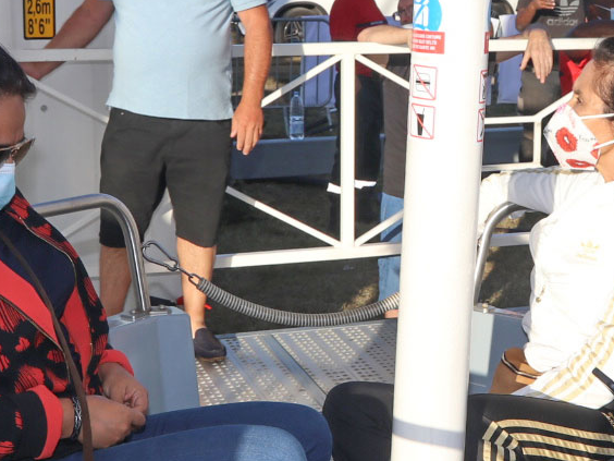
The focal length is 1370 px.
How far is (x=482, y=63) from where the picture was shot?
2.00 metres

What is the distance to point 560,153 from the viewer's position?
138 inches

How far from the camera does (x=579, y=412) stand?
2.87 meters

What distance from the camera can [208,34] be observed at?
5.22m

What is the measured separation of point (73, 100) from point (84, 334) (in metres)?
2.98

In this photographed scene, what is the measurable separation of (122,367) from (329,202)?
647 cm

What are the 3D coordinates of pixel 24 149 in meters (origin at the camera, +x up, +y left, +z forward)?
(0.15, 0.54, 2.74)

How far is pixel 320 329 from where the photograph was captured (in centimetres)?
571

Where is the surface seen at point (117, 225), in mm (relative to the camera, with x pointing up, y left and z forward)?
(18, 719, 5410)

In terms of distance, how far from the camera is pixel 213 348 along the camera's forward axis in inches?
210

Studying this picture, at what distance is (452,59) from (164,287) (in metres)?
4.20

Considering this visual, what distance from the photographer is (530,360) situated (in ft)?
10.4

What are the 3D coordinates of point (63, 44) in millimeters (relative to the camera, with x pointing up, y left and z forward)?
(719, 930, 5529)

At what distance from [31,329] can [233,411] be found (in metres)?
0.58

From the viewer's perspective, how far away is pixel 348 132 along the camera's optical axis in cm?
602

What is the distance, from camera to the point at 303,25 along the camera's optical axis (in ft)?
40.3
